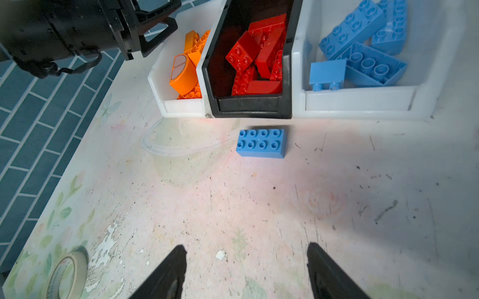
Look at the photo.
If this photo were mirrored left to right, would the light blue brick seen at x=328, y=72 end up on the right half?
No
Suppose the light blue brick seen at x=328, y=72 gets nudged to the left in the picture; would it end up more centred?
Yes
